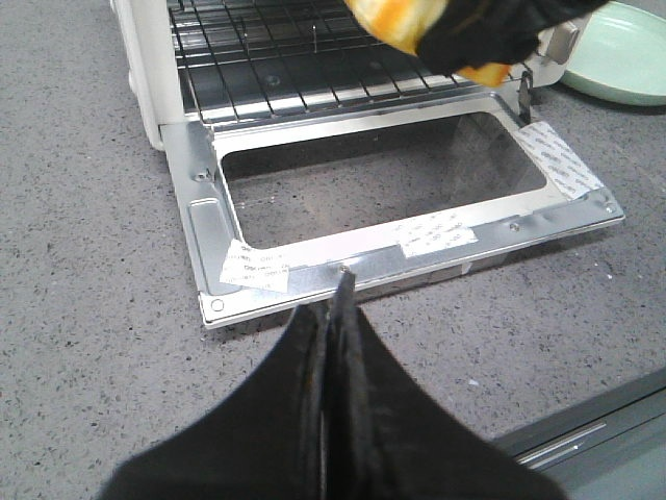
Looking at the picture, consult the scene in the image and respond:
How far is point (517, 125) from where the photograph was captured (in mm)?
402

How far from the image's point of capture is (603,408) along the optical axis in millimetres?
305

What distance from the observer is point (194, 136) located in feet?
1.16

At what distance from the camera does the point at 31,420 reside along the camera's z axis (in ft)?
0.86

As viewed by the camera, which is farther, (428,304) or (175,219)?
(175,219)

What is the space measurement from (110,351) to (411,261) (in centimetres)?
18.0

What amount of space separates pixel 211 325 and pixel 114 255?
106mm

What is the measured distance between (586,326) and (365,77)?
0.811ft

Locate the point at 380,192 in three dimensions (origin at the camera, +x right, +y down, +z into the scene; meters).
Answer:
(0.036, -0.027, 0.393)

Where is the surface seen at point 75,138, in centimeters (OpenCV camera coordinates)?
(-20.3, -7.0, 40.4)

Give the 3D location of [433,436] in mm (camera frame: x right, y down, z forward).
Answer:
(13, 28, 68)

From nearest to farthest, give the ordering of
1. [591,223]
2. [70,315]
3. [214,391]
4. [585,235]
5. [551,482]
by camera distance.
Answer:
[551,482] → [214,391] → [70,315] → [591,223] → [585,235]

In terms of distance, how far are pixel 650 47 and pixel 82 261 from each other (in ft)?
2.00

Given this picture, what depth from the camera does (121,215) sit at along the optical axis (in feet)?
1.17

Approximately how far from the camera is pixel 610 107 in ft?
1.63

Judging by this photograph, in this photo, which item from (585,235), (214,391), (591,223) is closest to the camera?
(214,391)

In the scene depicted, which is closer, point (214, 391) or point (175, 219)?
point (214, 391)

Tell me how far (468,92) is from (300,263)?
0.734 ft

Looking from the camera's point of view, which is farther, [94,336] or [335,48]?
[335,48]

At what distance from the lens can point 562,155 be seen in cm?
37.7

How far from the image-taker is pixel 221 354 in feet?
0.97

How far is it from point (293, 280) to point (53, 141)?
244mm

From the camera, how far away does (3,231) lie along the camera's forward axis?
0.34 meters
